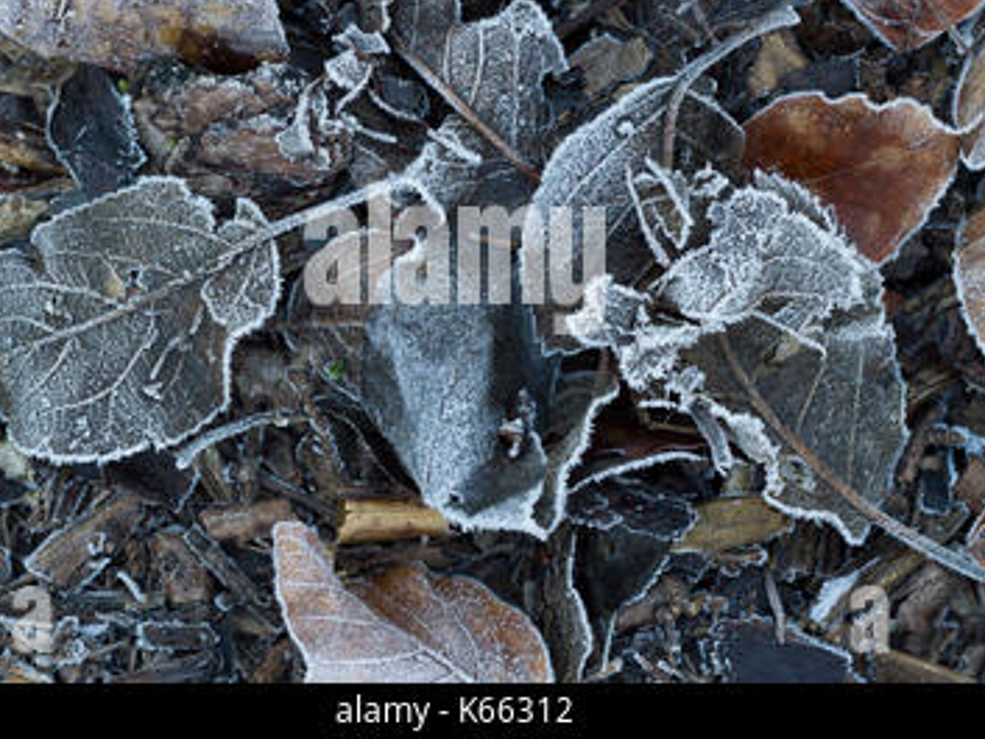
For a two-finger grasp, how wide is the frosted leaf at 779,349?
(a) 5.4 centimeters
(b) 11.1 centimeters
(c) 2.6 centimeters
(a) 5.4 centimeters

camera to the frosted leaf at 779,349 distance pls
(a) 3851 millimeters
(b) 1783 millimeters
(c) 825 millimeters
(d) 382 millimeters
(d) 382 millimeters

